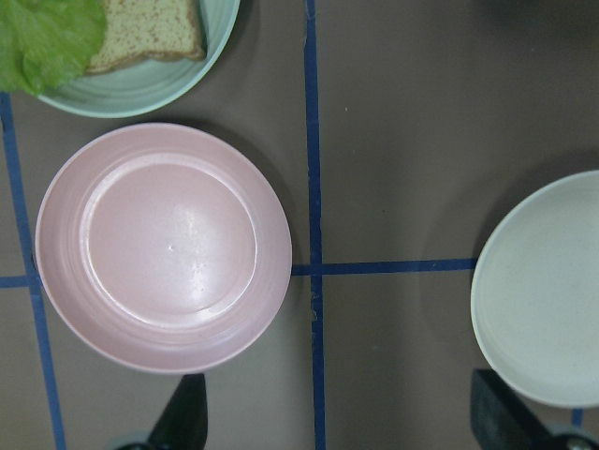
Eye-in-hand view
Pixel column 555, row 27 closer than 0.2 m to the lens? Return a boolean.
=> false
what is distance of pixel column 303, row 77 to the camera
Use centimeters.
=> approximately 33.0 cm
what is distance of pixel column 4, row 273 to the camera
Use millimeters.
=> approximately 360 mm
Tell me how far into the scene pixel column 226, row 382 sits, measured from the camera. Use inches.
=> approximately 15.0 in
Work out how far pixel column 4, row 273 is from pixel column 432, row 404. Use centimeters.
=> approximately 38.5 cm
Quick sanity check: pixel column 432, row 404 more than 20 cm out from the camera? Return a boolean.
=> true
